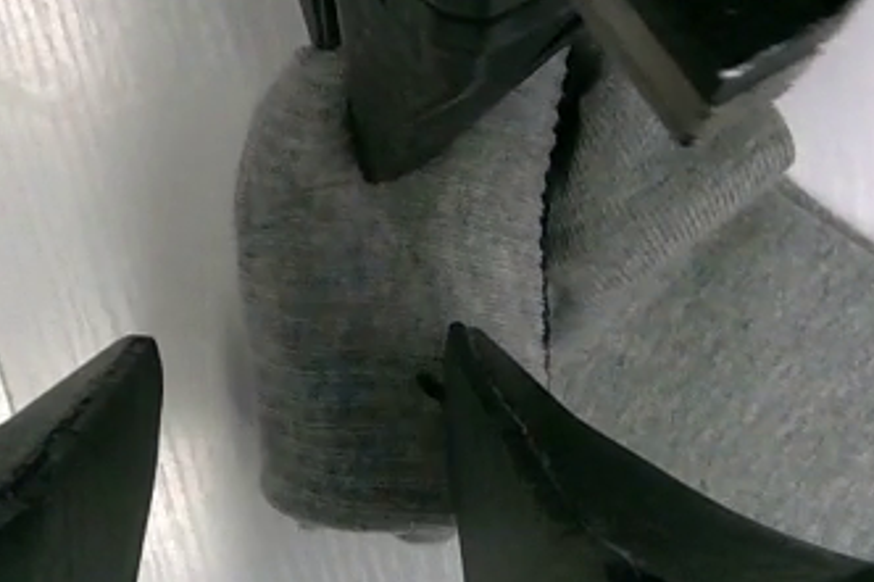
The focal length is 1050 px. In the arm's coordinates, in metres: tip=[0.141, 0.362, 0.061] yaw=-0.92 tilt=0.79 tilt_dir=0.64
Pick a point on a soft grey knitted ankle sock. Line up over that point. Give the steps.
Soft grey knitted ankle sock: at (867, 412)
Spot straight below the gripper: (301, 345)
Gap right in the picture: about 0.104 m
Gap up in the picture: about -0.020 m
Picture right, in the arm's axes = (cos(yaw), sin(yaw)) = (cos(-0.92), sin(-0.92)) = (0.606, -0.796)
Picture up, in the arm's axes = (-sin(yaw), cos(yaw)) = (0.796, 0.606)
Move = gap right * picture right + gap up * picture up = 0.104 * (0.606, -0.796) + (-0.020) * (0.796, 0.606) = (0.047, -0.095) m
New position = tip + move = (0.141, 0.362) + (0.047, -0.095) = (0.188, 0.267) m
Length of the move = sqrt(0.047^2 + (-0.095)^2) = 0.106 m
Lined up before the move (within 0.02 m)? 0.106 >= 0.02, so no
